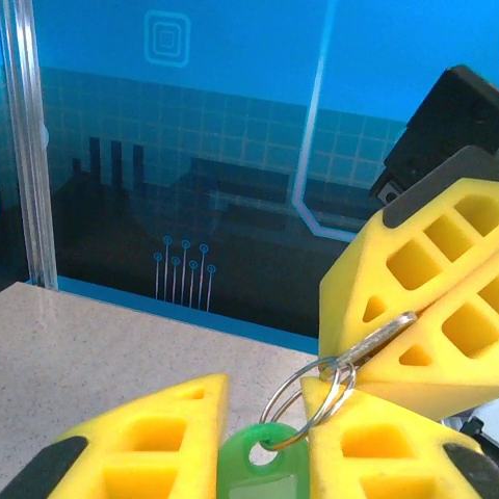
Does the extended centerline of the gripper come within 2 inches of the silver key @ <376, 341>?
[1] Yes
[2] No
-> [1] Yes
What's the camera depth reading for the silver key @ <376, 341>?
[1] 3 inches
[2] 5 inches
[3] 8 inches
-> [1] 3 inches
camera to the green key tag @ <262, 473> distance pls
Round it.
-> 3 inches
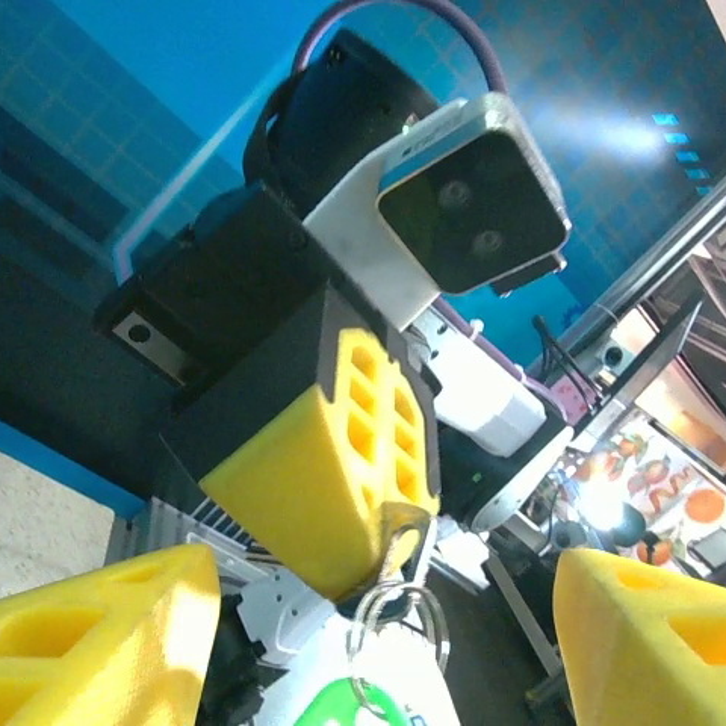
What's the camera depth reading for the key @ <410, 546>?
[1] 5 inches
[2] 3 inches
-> [1] 5 inches
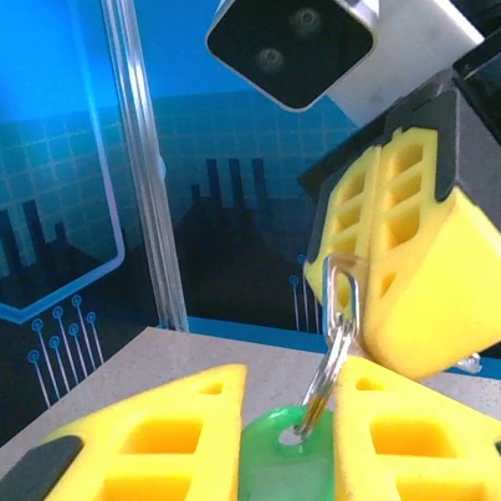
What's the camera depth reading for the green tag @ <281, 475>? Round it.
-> 3 inches
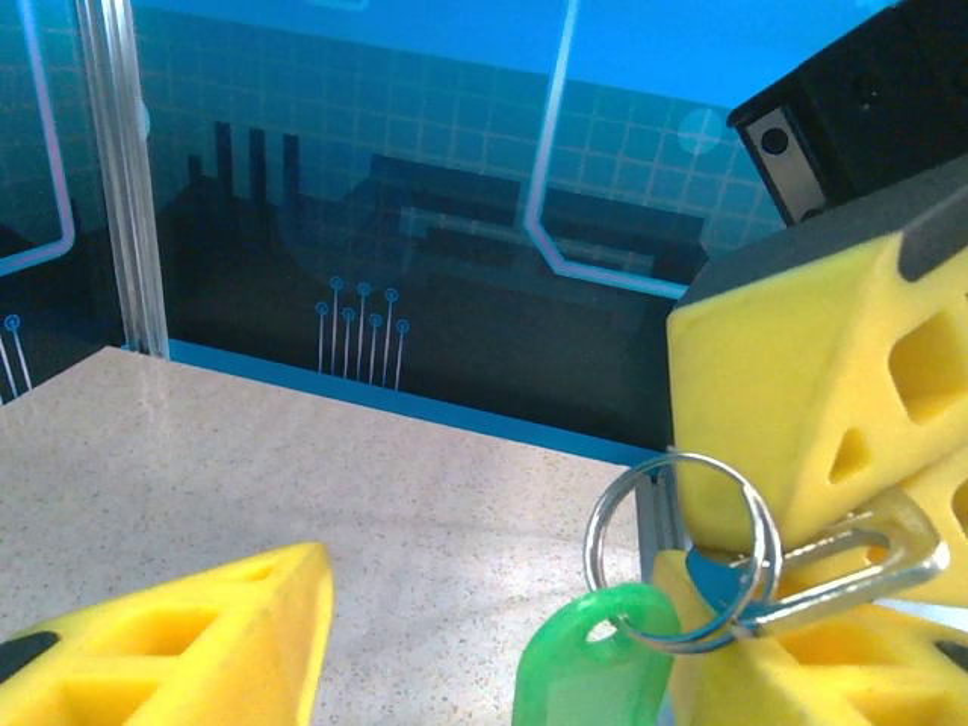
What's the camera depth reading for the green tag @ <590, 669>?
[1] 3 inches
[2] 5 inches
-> [1] 3 inches
